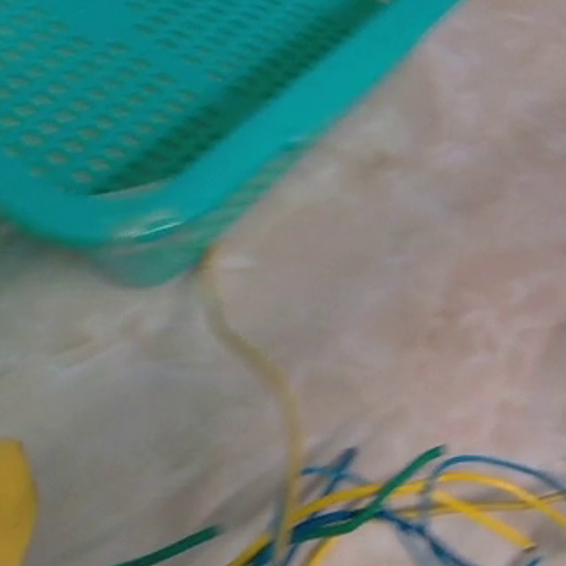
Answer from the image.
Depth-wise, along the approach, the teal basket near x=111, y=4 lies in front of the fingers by 291 millimetres.
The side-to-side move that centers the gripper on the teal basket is 134 millimetres to the left.
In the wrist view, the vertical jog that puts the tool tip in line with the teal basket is 21 millimetres up.
